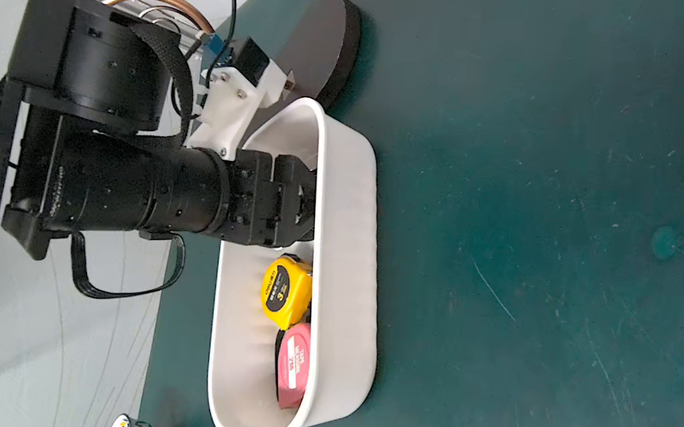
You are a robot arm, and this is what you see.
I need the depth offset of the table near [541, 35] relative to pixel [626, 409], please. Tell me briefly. Roughly 8.9 centimetres.
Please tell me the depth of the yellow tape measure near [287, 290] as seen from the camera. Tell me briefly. Looks like 42.2 centimetres.
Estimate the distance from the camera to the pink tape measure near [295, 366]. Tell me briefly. Roughly 39.3 centimetres.
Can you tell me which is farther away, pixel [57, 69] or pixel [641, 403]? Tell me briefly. It would be pixel [57, 69].
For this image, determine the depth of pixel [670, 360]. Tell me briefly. I'd say 18.4 centimetres.
